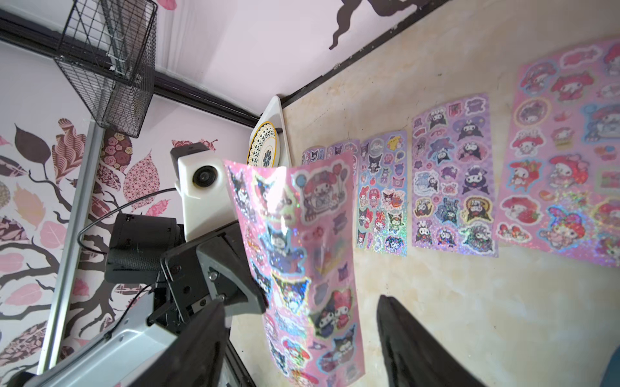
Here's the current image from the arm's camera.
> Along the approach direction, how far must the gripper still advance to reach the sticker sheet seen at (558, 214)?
Close to 0.096 meters.
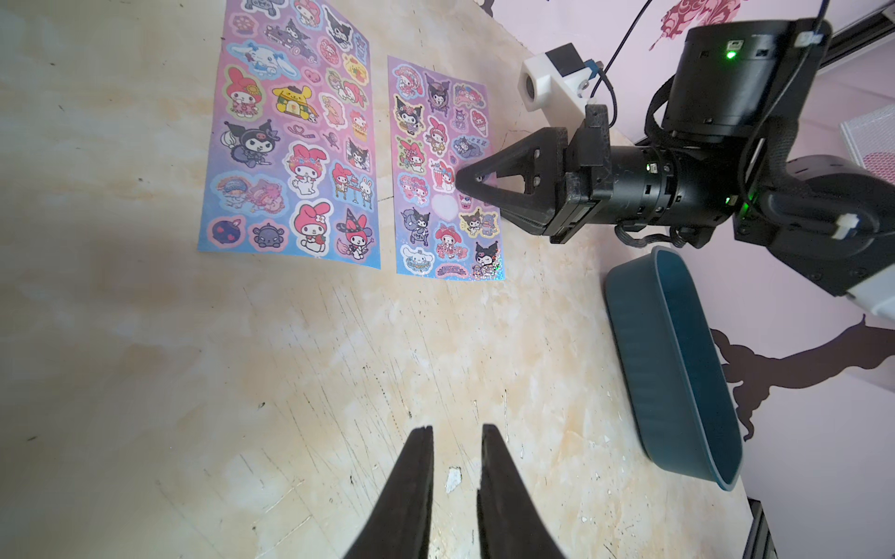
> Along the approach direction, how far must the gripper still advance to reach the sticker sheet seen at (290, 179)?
Close to 0.103 meters.
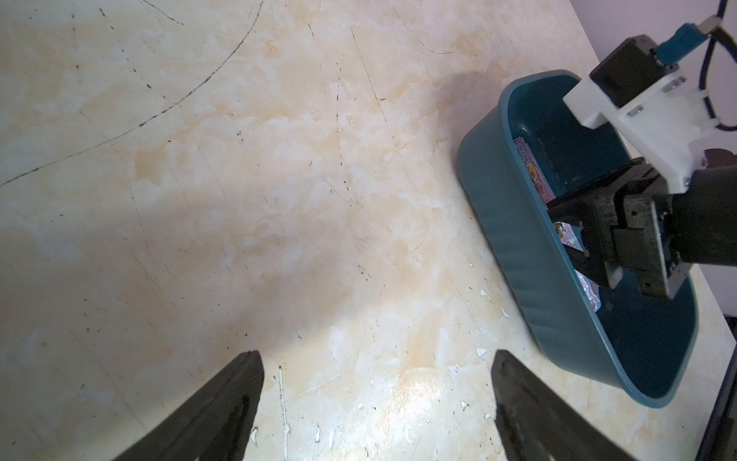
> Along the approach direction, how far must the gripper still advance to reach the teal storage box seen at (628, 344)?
Close to 0.100 meters.
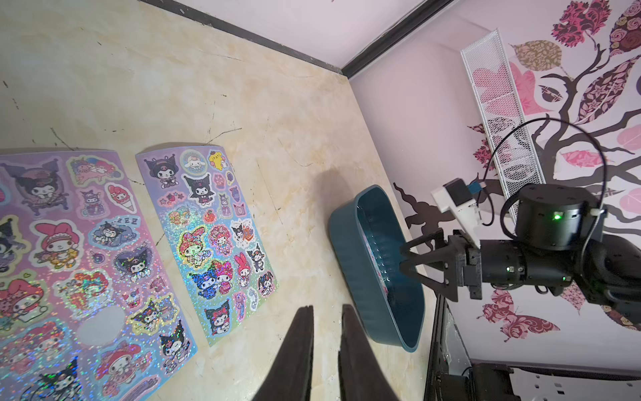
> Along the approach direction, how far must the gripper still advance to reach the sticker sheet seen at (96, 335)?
Close to 0.027 meters.
